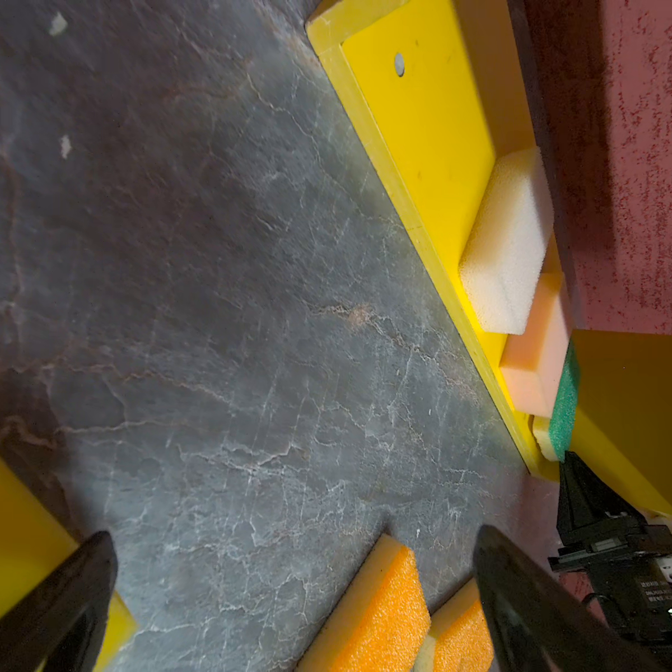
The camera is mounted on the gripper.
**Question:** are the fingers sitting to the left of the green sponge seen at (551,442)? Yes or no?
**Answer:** yes

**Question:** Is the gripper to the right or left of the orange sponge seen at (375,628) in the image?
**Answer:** left

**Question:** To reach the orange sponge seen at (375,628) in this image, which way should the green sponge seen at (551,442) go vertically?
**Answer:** down

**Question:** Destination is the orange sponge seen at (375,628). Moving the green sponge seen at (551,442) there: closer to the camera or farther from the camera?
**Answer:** closer

